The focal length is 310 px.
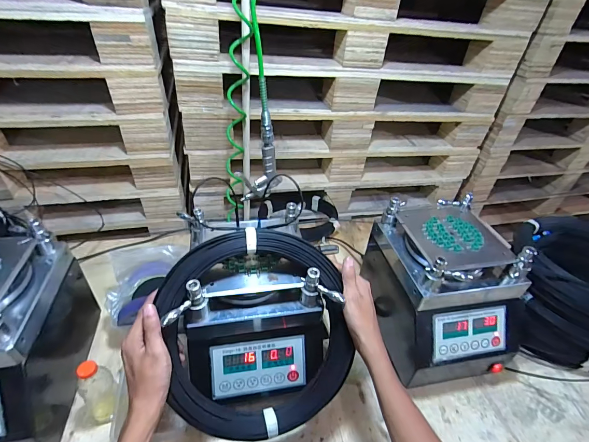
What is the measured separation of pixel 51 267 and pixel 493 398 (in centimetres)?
88.3

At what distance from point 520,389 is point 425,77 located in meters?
0.820

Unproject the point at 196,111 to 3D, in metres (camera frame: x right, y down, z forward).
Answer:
(-0.268, -0.301, 0.860)

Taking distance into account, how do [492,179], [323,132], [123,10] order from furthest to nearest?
[492,179]
[323,132]
[123,10]

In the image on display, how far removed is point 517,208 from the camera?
1.541 m

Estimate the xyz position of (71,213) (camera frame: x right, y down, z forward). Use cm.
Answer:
(-72.2, -2.4, 101.4)

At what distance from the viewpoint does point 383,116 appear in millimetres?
984

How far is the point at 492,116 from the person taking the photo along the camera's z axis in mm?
1071

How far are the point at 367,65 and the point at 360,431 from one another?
2.897 feet

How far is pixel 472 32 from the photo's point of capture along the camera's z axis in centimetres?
87.1

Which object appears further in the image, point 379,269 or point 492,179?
point 492,179

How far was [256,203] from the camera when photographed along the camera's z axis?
1081 millimetres

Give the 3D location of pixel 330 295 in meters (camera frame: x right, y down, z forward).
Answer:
(0.055, 0.115, 0.482)

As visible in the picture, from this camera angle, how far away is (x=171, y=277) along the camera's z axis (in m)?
0.454

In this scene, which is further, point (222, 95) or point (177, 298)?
point (222, 95)

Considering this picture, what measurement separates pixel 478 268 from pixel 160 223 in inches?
36.87

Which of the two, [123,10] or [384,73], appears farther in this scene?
[384,73]

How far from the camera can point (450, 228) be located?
2.058 feet

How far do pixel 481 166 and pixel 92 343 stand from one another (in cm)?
136.3

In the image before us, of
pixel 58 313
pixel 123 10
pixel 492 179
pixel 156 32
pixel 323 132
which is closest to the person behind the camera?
pixel 58 313

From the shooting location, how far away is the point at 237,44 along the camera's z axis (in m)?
0.720

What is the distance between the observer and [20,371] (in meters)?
0.445

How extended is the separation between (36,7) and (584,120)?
1.765 metres
